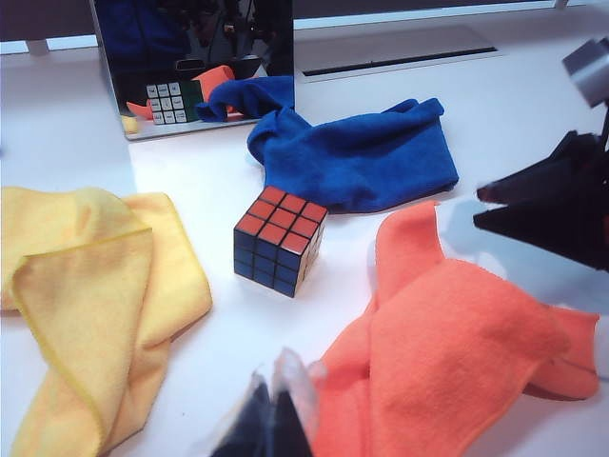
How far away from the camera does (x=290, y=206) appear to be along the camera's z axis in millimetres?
348

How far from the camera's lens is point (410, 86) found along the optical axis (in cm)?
62.5

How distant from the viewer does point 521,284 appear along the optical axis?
40.1 cm

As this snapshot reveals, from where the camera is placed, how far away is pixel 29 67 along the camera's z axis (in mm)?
534

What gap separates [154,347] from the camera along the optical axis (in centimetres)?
29.9

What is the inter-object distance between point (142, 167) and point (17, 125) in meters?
0.147

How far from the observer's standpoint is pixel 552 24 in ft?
2.867

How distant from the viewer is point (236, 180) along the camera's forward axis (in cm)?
44.6

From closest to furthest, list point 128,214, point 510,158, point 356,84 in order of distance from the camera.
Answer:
point 128,214 < point 510,158 < point 356,84

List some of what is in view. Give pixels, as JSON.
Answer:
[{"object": "mirror-like panel", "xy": [190, 66]}]

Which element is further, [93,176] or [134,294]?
[93,176]

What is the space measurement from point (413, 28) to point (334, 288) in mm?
588

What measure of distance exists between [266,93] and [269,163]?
0.124 m

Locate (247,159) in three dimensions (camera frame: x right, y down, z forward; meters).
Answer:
(-0.071, -0.077, 0.470)

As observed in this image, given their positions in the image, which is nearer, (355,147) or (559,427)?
(559,427)

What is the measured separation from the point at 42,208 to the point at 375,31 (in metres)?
0.586

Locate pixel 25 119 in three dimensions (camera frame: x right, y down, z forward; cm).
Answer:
(-30.9, -11.9, 46.6)

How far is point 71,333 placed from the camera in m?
0.275
